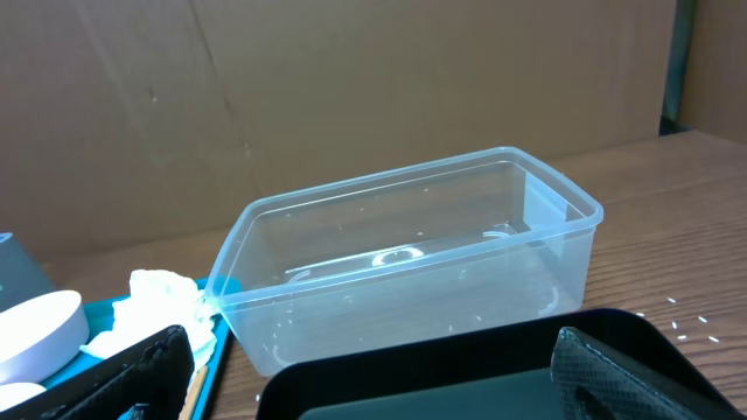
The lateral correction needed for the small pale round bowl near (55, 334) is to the left.
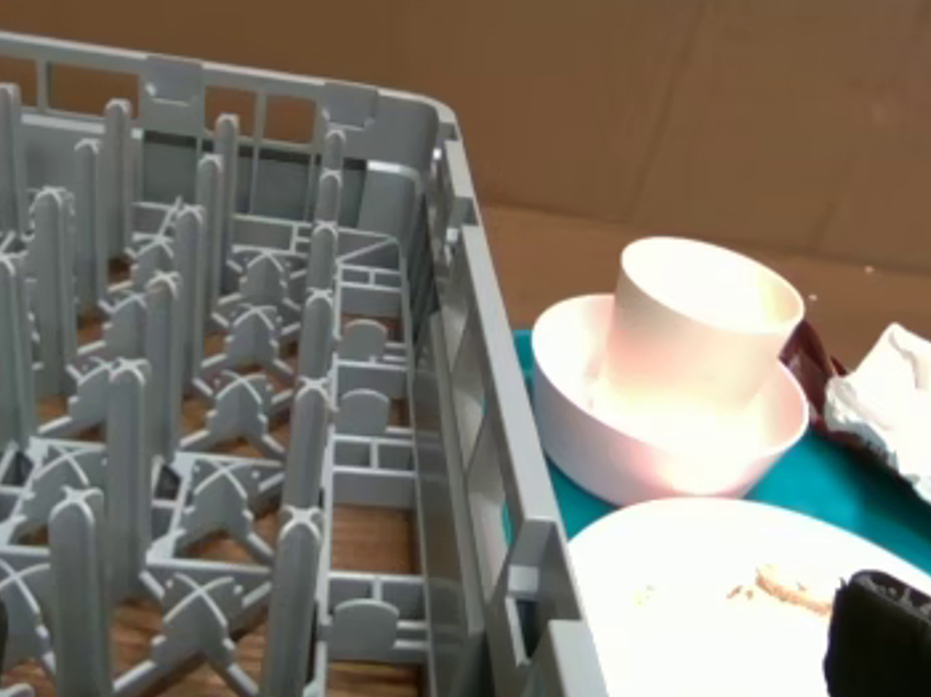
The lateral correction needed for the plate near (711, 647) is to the right.
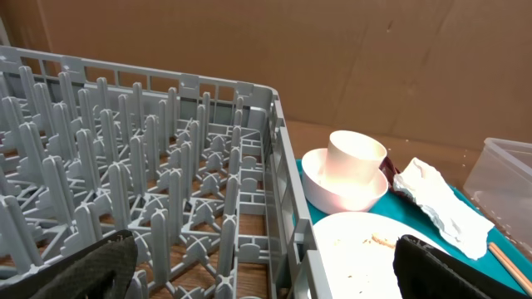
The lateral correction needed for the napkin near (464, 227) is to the right.
